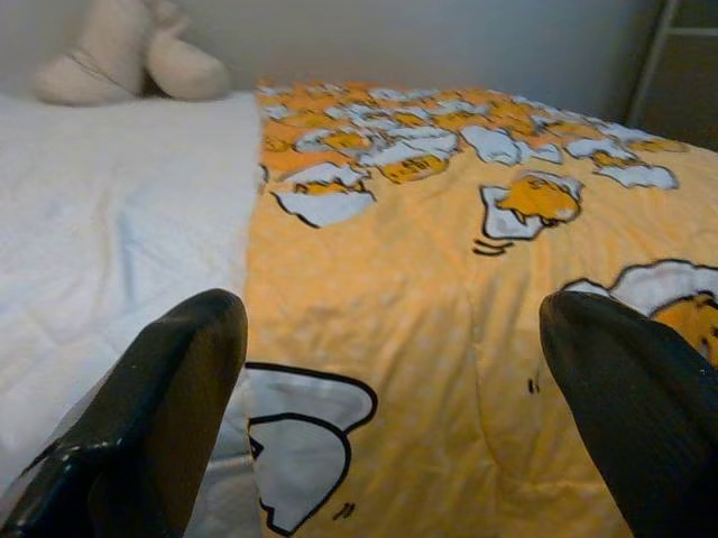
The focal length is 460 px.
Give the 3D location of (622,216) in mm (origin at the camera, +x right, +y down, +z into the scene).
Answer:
(333, -63, 574)

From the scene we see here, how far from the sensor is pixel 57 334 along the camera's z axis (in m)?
0.390

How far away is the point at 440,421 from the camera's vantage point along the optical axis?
40.6 centimetres

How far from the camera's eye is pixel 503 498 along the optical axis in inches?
16.75

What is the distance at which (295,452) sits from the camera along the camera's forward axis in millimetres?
387

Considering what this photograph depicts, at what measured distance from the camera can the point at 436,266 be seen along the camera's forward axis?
45.2cm

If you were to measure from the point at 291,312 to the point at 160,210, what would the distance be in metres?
0.299

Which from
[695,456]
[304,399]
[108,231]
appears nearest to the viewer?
[695,456]

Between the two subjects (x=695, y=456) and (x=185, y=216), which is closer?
(x=695, y=456)

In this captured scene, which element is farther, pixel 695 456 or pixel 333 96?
pixel 333 96

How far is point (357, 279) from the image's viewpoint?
431 millimetres

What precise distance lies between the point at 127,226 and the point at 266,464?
33.6 centimetres

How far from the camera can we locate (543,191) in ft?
2.005

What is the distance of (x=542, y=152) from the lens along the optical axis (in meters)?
0.784

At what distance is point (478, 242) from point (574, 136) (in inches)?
22.04

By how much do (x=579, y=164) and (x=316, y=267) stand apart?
531 millimetres

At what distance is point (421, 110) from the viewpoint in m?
1.115

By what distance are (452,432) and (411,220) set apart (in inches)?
9.15

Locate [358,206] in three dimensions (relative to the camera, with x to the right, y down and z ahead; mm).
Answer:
(0, -73, 553)

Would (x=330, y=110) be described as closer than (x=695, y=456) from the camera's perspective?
No

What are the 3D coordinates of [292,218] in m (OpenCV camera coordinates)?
(-0.075, -0.055, 0.517)

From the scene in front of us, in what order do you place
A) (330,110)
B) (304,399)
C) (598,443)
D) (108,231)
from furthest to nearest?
(330,110) → (108,231) → (304,399) → (598,443)

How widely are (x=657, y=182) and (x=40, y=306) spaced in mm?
801
